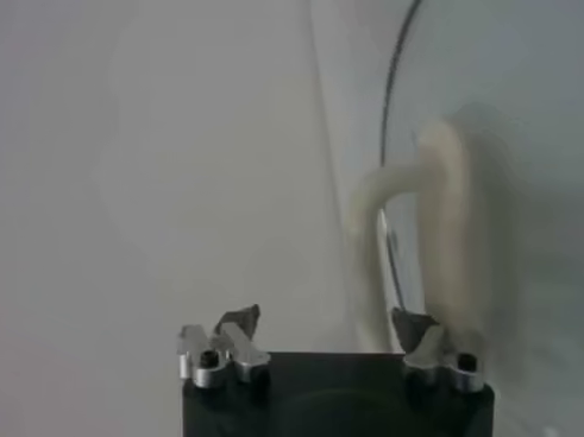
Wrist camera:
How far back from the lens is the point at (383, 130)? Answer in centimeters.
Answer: 29.4 centimeters
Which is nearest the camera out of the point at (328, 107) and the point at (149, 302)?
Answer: the point at (328, 107)
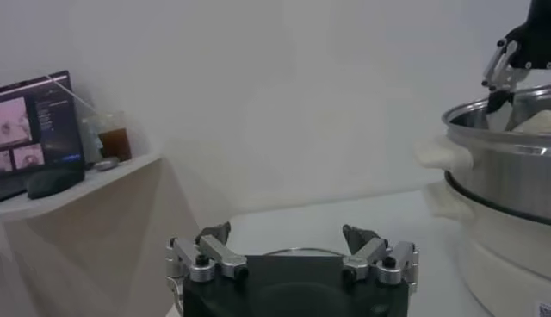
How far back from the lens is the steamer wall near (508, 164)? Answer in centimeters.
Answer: 24.1 centimeters
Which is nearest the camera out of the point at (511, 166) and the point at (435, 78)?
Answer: the point at (511, 166)
